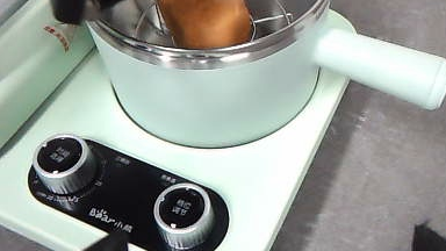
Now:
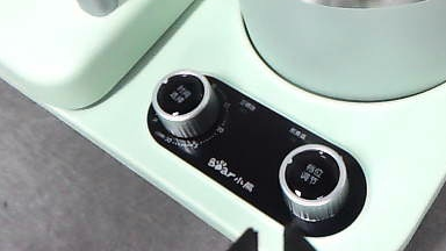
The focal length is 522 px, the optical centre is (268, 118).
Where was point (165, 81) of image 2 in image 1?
[44, 145]
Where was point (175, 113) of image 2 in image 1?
[55, 171]
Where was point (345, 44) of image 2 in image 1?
[199, 99]
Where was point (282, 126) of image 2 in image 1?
[154, 174]
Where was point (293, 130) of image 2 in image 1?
[164, 177]
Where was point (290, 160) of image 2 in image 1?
[163, 199]
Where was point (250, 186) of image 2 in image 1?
[129, 228]
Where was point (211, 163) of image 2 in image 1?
[92, 212]
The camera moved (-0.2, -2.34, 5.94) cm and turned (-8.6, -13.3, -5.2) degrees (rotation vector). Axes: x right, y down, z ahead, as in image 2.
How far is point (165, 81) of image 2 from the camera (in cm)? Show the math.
Match in image 1: (44, 145)
Lens distortion: small
With the camera's turn undone = (44, 145) rotated by (8.6, 13.3, 5.2) degrees = (178, 53)
Shift in y = 53 - 81 = -28 px
Pixels from centre = 53 - 118 = -65 px
Depth = (focal length · move down - pixels from centre · move ahead) / shift = (522 · (-2.34) - (-65) · 5.94) / (-28) = (-1221.48 - (-386.1)) / (-28) = -835.38 / (-28) = 29.8 cm
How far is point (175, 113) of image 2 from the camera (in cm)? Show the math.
Match in image 1: (55, 171)
Lens distortion: small
With the camera's turn undone = (55, 171) rotated by (8.6, 13.3, 5.2) degrees = (186, 78)
Shift in y = 78 - 113 = -35 px
Pixels from centre = 78 - 118 = -40 px
Depth = (focal length · move down - pixels from centre · move ahead) / shift = (522 · (-2.34) - (-40) · 5.94) / (-35) = (-1221.48 - (-237.6)) / (-35) = -983.88 / (-35) = 28.1 cm
